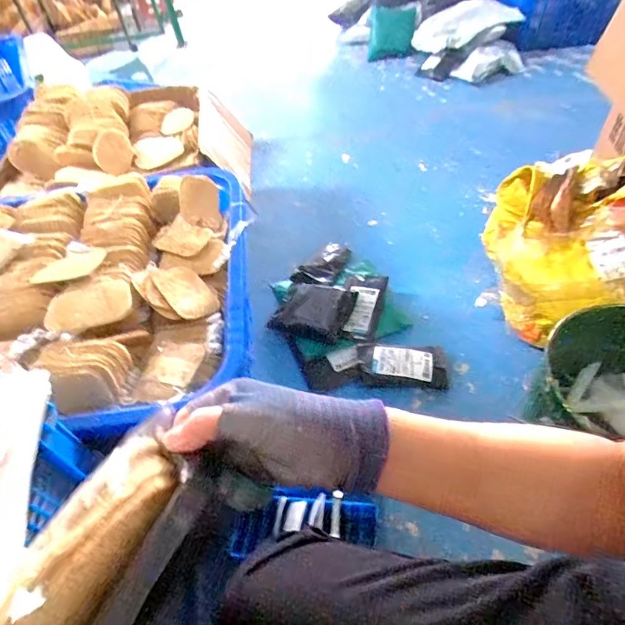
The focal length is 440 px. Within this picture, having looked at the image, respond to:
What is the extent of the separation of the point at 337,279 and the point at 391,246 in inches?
10.99

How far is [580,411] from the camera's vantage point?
2.529ft

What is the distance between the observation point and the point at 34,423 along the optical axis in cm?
38.6

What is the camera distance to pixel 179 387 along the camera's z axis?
572 mm

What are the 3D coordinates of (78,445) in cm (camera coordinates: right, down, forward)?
(-26.8, 15.2, 50.5)

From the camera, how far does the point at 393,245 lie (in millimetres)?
1374

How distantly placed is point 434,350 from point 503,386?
6.34 inches

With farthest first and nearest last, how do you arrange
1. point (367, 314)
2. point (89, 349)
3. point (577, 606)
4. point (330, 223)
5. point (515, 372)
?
point (330, 223) → point (367, 314) → point (515, 372) → point (89, 349) → point (577, 606)

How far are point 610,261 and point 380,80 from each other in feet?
6.706

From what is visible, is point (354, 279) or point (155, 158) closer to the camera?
point (155, 158)

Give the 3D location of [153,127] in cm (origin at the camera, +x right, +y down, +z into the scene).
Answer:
(-43.4, -50.5, 120.3)

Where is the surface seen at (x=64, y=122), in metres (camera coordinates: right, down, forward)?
(-0.623, -0.476, 1.103)

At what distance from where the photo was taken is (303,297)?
1.097 metres

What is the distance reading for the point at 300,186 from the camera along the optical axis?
158.7 centimetres

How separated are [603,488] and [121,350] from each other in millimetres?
534

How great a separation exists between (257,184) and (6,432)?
50.19 inches

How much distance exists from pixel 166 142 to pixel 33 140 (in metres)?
0.288

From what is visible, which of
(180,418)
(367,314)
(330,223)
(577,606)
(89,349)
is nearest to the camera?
(180,418)

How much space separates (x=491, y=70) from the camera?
2019 mm

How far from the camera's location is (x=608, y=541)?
294 mm

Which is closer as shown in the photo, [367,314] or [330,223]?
[367,314]

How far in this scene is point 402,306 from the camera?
1.123 meters

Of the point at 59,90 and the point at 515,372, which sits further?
the point at 59,90
